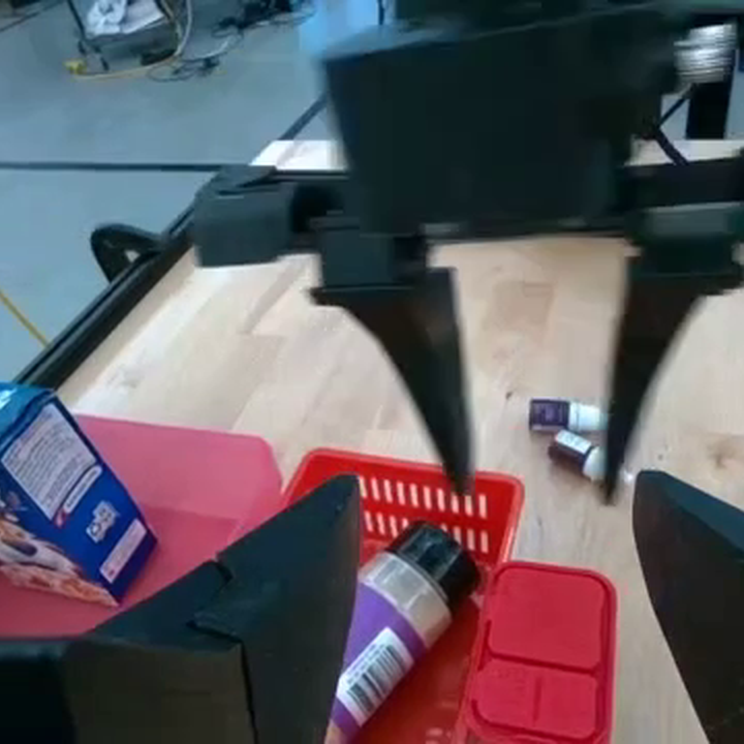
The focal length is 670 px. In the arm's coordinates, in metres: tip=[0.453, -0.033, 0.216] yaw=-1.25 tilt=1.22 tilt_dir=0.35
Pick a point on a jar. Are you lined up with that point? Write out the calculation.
Jar: at (383, 608)
Going straight down, the gripper lands: below the image
Gap right in the image ≈ -0.048 m
Gap up in the image ≈ 0.084 m
Image right, in the arm's axes = (cos(yaw), sin(yaw)) = (cos(-1.25), sin(-1.25)) = (0.315, -0.949)
Image up, in the arm's axes = (-sin(yaw), cos(yaw)) = (0.949, 0.315)
Move = gap right * image right + gap up * image up = -0.048 * (0.315, -0.949) + 0.084 * (0.949, 0.315) = (0.065, 0.072) m
New position = tip + move = (0.453, -0.033) + (0.065, 0.072) = (0.518, 0.039) m
Distance to move = sqrt(0.065^2 + 0.072^2) = 0.097 m
Lined up (within 0.02 m)? 0.097 >= 0.02, so no
